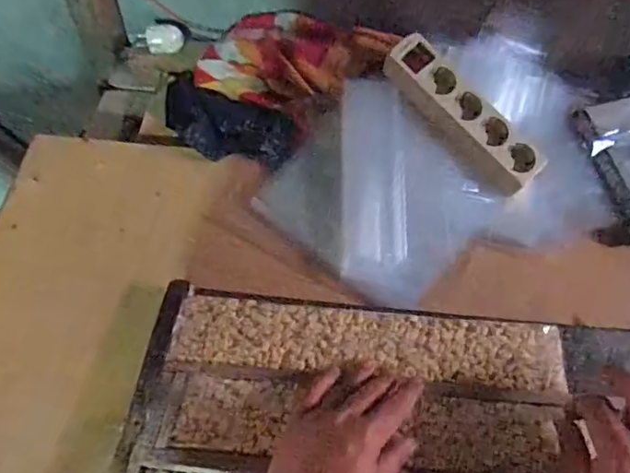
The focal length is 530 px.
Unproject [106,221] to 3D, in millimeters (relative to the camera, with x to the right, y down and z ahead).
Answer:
(-234, -17, 632)

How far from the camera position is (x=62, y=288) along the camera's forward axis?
0.59 metres

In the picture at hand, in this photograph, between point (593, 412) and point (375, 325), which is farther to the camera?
point (375, 325)

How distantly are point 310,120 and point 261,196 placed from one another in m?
0.11

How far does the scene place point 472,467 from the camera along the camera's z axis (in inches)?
17.13

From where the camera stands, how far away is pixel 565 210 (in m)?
0.61

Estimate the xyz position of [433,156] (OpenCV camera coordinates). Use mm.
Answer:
(143, -96, 620)

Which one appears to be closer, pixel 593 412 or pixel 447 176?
pixel 593 412

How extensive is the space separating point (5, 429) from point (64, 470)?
0.07 meters

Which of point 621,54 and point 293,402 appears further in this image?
point 621,54

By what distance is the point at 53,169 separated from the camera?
0.66 meters

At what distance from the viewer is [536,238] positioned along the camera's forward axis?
600mm

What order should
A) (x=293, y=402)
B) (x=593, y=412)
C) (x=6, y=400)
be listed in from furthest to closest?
(x=6, y=400), (x=293, y=402), (x=593, y=412)

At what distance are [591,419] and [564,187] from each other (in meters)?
0.33

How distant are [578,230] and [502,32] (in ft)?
0.92

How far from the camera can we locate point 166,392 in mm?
494

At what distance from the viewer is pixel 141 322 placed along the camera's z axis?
0.58 metres

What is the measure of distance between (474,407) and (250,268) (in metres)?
0.29

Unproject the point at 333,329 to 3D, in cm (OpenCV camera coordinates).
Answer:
(1.9, 8.9, 50.8)

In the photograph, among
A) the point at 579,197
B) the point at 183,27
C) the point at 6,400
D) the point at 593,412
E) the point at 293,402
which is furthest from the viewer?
the point at 183,27

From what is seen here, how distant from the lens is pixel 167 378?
500mm

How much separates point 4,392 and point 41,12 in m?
0.66

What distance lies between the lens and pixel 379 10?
64.1 cm
